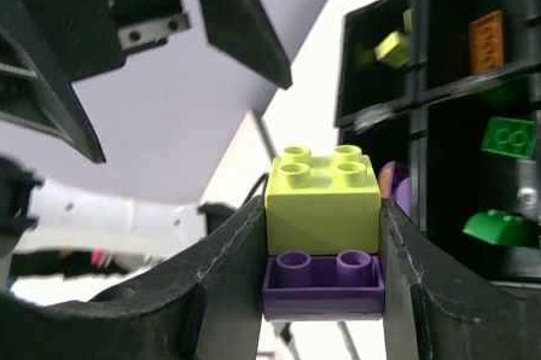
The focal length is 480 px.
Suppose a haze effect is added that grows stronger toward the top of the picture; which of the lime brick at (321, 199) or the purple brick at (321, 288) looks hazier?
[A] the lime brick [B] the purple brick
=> A
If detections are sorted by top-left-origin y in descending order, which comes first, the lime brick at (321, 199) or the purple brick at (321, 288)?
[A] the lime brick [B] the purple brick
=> B
